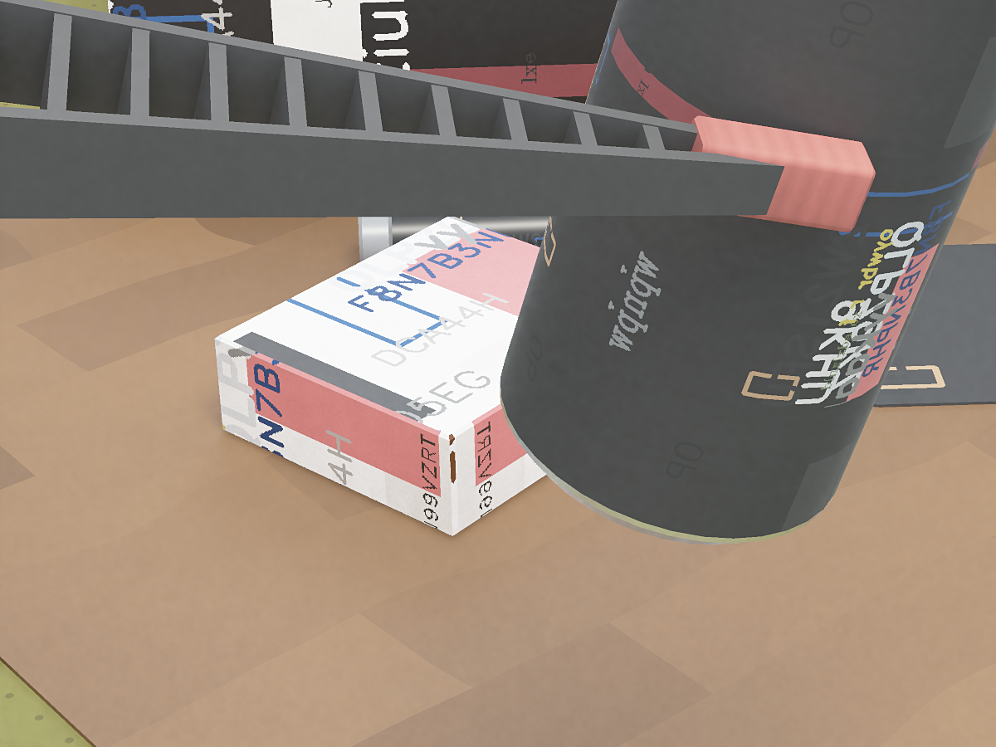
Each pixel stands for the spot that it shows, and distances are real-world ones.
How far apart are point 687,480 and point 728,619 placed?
18.2 cm

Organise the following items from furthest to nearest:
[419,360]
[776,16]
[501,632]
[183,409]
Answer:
[183,409], [419,360], [501,632], [776,16]

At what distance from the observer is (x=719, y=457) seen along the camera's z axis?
12.52 inches

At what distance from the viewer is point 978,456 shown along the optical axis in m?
0.552

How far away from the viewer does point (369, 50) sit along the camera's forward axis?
0.701 m

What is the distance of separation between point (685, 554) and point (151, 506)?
125 mm

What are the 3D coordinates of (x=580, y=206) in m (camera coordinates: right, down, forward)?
(0.010, -0.020, 0.274)

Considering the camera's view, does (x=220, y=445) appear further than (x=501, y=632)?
Yes

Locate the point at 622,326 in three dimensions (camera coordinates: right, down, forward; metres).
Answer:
(0.017, -0.006, 0.312)

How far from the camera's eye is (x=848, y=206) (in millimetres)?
285

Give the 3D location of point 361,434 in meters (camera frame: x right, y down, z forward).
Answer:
(-0.031, 0.014, 0.532)

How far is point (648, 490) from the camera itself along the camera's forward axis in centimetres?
32.3

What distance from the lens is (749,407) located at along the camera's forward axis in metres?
0.313

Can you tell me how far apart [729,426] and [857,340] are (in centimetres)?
2.1

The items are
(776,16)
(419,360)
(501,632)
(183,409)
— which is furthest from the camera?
(183,409)

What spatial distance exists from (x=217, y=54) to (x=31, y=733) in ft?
0.791

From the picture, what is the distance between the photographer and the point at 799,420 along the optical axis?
31.7cm

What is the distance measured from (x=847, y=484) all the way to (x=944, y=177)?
0.820ft

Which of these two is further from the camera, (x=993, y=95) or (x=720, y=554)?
(x=720, y=554)

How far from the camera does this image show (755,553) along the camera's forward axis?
51.8 cm

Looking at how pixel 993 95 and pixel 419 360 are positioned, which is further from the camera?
pixel 419 360

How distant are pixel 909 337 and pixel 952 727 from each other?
16.0cm

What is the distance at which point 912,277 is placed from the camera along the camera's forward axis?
310mm
